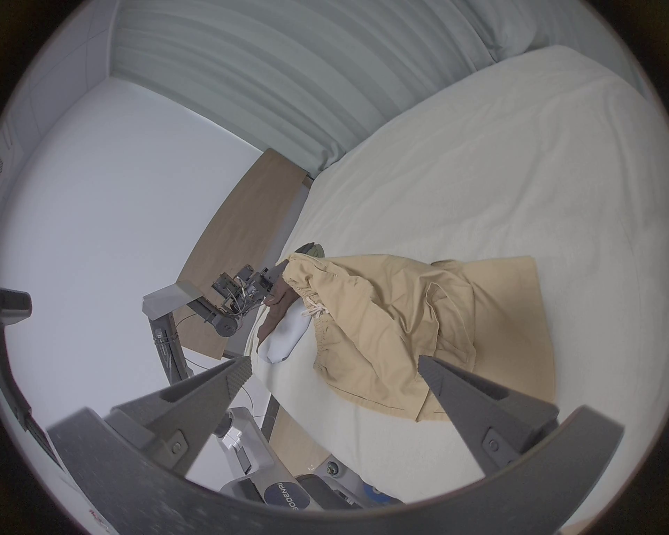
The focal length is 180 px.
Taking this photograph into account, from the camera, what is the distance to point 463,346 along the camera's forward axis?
211 mm

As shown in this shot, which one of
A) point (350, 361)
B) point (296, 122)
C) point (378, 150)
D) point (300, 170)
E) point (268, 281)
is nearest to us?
point (350, 361)

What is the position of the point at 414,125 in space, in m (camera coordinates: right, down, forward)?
(0.362, -0.635, 0.634)

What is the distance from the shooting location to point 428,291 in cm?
25.9

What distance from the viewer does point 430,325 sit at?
260mm

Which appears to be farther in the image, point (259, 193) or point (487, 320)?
point (259, 193)

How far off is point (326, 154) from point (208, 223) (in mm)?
972

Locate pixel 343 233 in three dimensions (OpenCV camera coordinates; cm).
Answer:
(3.6, -12.4, 64.9)

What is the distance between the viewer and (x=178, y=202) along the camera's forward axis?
0.890 m

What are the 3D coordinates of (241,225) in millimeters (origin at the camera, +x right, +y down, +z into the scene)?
(-588, -276, 1070)

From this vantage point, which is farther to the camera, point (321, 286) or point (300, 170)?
point (300, 170)

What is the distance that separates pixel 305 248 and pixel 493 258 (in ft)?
2.119

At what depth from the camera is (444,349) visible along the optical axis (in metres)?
0.232

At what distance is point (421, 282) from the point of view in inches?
10.24

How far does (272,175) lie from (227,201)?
0.411 metres

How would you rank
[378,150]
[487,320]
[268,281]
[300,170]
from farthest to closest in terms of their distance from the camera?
1. [300,170]
2. [378,150]
3. [268,281]
4. [487,320]

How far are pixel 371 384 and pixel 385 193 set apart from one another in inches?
21.26

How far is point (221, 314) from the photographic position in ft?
1.385

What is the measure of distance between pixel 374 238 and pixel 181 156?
143.6cm

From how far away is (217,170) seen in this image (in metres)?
1.060

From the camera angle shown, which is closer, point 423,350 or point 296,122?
point 423,350

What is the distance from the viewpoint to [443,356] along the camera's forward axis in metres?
0.225

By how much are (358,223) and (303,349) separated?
44.4 cm
